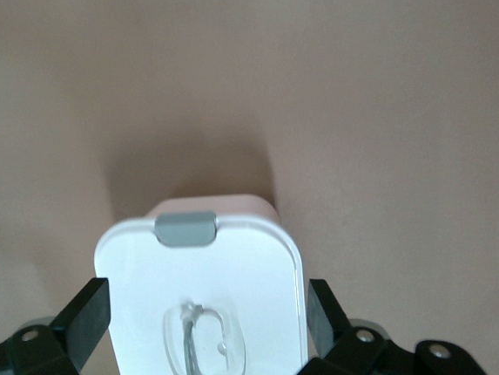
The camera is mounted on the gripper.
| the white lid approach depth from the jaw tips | 20 centimetres |
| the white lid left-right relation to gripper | right |
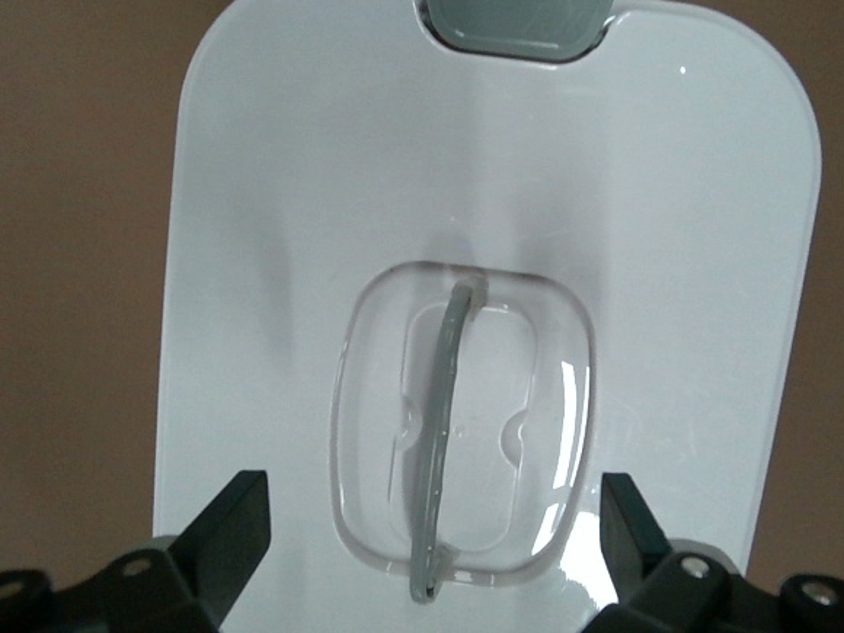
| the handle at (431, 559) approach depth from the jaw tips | 5 centimetres |
